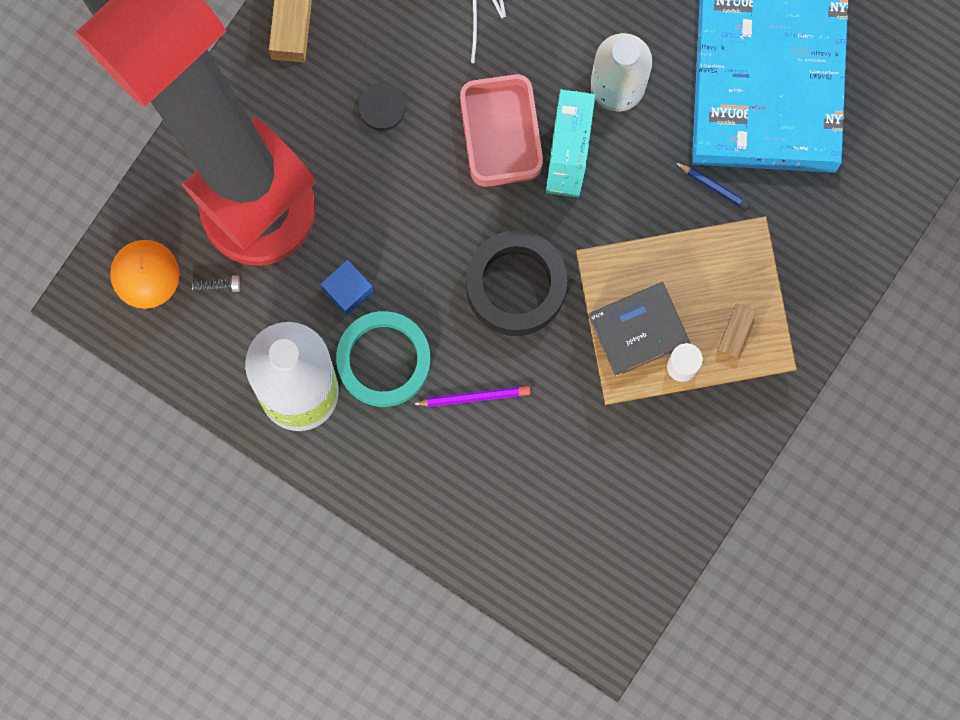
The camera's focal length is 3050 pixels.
Q: Tell me the distance from the camera to the pencil @ x=715, y=187. Say it as you would aloud.
A: three hundred forty-two centimetres
Q: Tell me the distance from the camera to the spot at x=307, y=564. Say it as you would aloud.
A: four hundred fifteen centimetres
Q: Tell me the distance from the camera to the spot at x=408, y=119. Say it as you would aloud.
A: three hundred forty-three centimetres
Q: Tell me the distance from the camera to the box @ x=570, y=143. Say it as you would aloud.
A: three hundred twenty-five centimetres
Q: Tell me the distance from the camera to the cylinder @ x=684, y=362. Say it as you would aloud.
A: three hundred twenty-seven centimetres
Q: Tell me the distance from the camera to the spot at x=608, y=253. Say it as you would aloud.
A: three hundred thirty-five centimetres
Q: need distance the cylinder @ x=684, y=362 to the box @ x=570, y=143
Say it as you would aloud.
A: twenty-seven centimetres
